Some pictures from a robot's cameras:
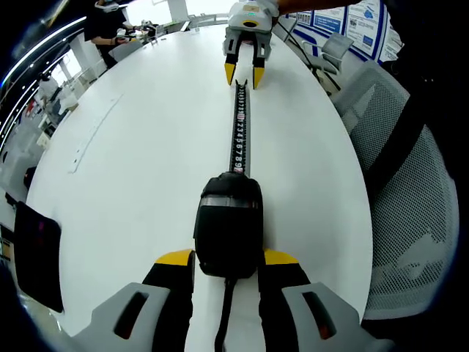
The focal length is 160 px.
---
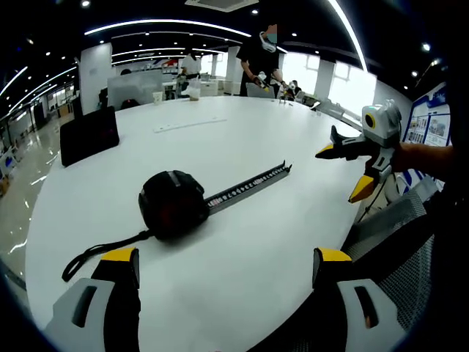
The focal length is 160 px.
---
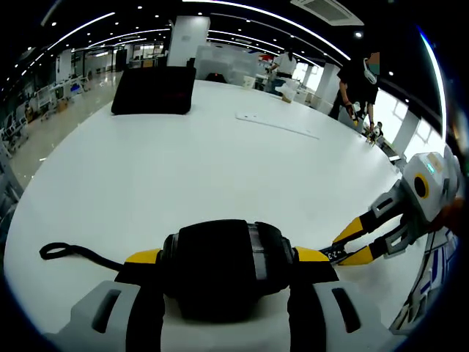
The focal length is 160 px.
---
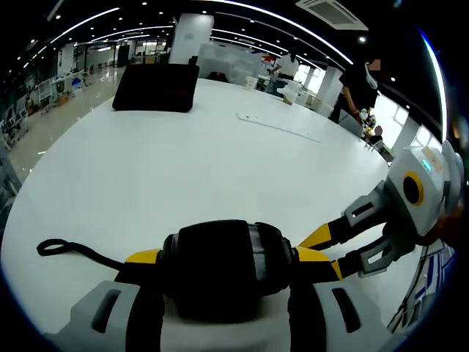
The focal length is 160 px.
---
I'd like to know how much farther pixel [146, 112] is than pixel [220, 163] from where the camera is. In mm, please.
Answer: around 78 millimetres
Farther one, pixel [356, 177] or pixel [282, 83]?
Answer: pixel [282, 83]
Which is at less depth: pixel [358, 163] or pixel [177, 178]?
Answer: pixel [177, 178]
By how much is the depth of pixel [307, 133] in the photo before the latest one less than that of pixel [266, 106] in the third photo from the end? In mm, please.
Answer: 608 millimetres
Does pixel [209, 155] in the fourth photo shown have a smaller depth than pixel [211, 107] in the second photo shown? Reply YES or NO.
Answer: YES
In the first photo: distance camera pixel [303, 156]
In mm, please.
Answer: around 207 millimetres
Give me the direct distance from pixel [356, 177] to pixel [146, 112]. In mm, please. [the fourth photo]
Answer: around 650 millimetres
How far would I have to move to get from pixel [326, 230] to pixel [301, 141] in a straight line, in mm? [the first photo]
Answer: around 138 millimetres
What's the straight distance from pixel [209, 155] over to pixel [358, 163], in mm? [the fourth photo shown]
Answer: around 651 millimetres
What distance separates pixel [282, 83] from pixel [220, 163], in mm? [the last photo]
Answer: around 2494 millimetres
